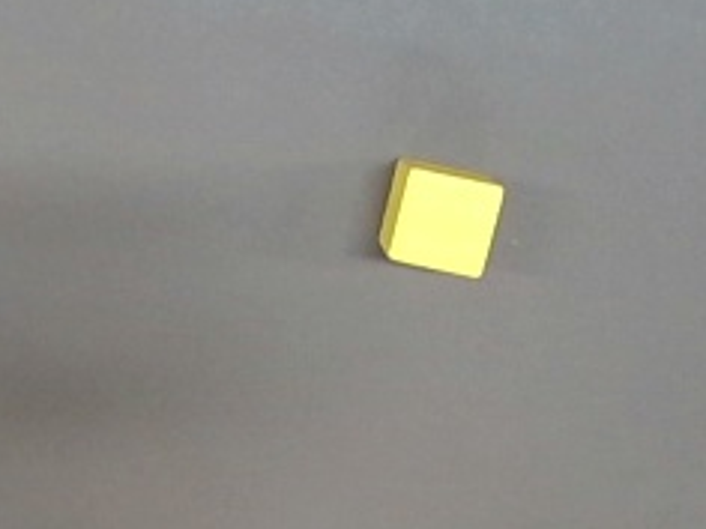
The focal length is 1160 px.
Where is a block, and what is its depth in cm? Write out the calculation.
Pixel: (438, 222)
Opposite edges: (386, 206), (494, 231)
Span in pixels = sqrt((494 - 386)^2 + (231 - 206)^2) = 111 px
Physical span: about 5.6 cm
Distance = focal length * physical span / span in pixels = 1160 * 5.6 / 111 = 58.5 cm
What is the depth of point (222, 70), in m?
0.625
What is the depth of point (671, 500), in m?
0.675
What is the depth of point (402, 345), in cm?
65.8
